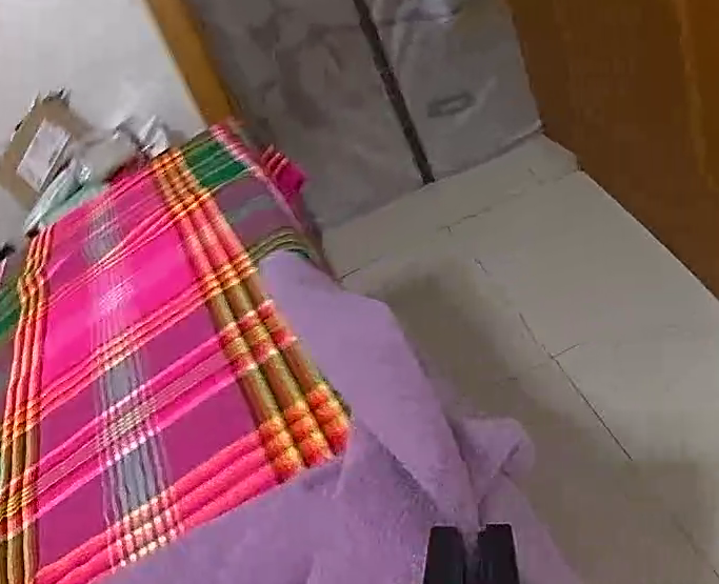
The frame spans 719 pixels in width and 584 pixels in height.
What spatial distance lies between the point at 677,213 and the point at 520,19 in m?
0.78

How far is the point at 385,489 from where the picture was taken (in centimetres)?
14.8

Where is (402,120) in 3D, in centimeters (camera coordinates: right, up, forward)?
(11.0, 48.5, 178.0)

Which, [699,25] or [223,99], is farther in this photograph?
[223,99]

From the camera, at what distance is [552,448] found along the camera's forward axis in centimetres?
100.0

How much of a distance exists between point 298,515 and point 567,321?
112.6cm

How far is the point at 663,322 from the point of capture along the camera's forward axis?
3.643ft

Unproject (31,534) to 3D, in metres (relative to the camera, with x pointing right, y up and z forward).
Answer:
(-0.148, -0.098, 0.243)

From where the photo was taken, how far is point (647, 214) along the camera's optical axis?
1.30 metres

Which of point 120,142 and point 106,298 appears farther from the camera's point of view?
point 120,142

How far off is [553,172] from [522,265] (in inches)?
16.09

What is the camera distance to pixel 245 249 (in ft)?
1.17

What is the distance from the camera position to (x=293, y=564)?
6.26 inches

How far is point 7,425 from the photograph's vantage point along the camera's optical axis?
32.7 centimetres

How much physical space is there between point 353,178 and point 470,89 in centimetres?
41.8

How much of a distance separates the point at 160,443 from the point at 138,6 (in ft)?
4.14

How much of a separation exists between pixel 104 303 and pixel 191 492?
0.677 ft

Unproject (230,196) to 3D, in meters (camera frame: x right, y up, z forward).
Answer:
(-0.090, 0.066, 0.437)

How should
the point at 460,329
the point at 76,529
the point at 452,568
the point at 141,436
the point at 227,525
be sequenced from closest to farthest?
the point at 452,568, the point at 227,525, the point at 76,529, the point at 141,436, the point at 460,329

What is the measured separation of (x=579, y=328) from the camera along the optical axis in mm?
1188

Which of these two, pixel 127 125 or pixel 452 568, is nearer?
pixel 452 568

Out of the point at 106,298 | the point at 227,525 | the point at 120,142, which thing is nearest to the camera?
the point at 227,525

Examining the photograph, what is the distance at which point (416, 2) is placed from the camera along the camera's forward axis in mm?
1630
